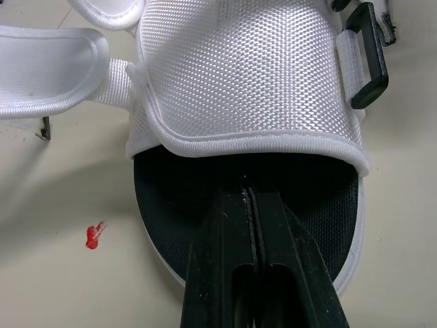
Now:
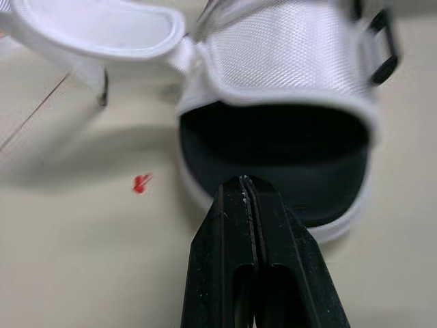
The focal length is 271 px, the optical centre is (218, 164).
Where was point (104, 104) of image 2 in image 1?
[47, 138]
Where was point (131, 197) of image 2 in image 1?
[86, 255]
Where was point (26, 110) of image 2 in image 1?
out of view
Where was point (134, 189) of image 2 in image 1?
[87, 244]
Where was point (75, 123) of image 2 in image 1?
[17, 166]
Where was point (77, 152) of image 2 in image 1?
[22, 203]
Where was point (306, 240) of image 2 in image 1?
on the gripper
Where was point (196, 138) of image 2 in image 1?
[147, 174]
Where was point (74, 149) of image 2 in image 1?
[18, 201]
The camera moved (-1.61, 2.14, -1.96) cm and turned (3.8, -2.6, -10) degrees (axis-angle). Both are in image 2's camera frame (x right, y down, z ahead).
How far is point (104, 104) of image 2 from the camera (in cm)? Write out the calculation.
Same point in image 1: (47, 138)
Lens distortion: small
Corrected for the turn = (47, 138) rotated by (-3.8, 2.6, 10) degrees = (70, 129)
Disparity in x = 70 - 104 = -34 px
Pixels from centre = 70 - 218 = -148 px
Depth = (focal length × move right - pixels from centre × move ahead) / disparity = (271 × (-1.61) - (-148) × (-1.96)) / (-34) = (-436.31 - 290.08) / (-34) = -726.39 / (-34) = 21.4 cm
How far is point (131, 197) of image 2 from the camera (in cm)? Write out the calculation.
Same point in image 1: (86, 255)
Lens distortion: small
Corrected for the turn = (86, 255) rotated by (-3.8, 2.6, 10) degrees = (83, 250)
Disparity in y = 250 - 197 = 53 px
Pixels from centre = 250 - 164 = 86 px
Depth = (focal length × move down - pixels from centre × move ahead) / disparity = (271 × 2.14 - 86 × (-1.96)) / 53 = (579.94 - (-168.56)) / 53 = 748.5 / 53 = 14.1 cm
